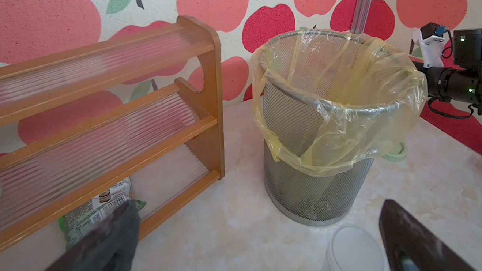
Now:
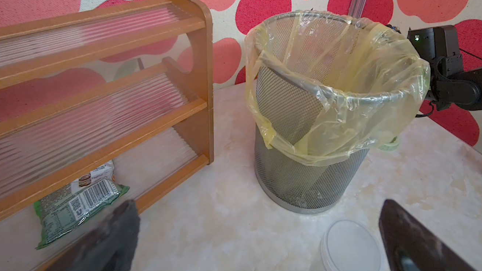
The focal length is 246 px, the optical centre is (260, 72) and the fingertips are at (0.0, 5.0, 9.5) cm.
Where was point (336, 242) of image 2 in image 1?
[341, 247]
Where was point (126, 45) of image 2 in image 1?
[142, 70]
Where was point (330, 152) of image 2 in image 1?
[334, 162]
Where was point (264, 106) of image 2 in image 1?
[271, 121]
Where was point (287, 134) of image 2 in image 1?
[293, 147]
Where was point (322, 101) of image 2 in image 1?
[322, 114]
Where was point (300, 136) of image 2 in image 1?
[305, 148]
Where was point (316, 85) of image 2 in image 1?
[316, 99]
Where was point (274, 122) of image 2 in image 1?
[280, 135]
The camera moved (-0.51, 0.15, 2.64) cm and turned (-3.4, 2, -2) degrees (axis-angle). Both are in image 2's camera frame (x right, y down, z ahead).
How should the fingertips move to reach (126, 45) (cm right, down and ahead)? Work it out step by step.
Same point in image 1: (142, 70)
Lens distortion: small
With the camera's turn undone = (142, 70) rotated by (3.4, -2, 2) degrees = (131, 51)
Parallax in y = 51 - 45 = 6 px, too small to triangulate
Estimated depth ≈ 26.5 cm
Right of the camera ≈ -14.4 cm
Down from the camera ≈ -2.7 cm
From the fingertips = (right, down, depth) - fingertips = (-14.4, -2.7, 26.5) - (0.0, 5.0, 9.5) = (-14.4, -7.7, 17.0) cm
Between the fingers? no
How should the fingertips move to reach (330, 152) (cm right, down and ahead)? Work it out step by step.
Same point in image 1: (334, 162)
Lens distortion: small
With the camera's turn undone = (334, 162) rotated by (3.4, -2, 2) degrees = (321, 147)
Parallax in x = 321 - 330 = -9 px, too small to triangulate
Estimated depth ≈ 29.9 cm
Right of the camera ≈ 8.5 cm
Down from the camera ≈ 9.2 cm
From the fingertips = (right, down, depth) - fingertips = (8.5, 9.2, 29.9) - (0.0, 5.0, 9.5) = (8.5, 4.2, 20.4) cm
Between the fingers? no
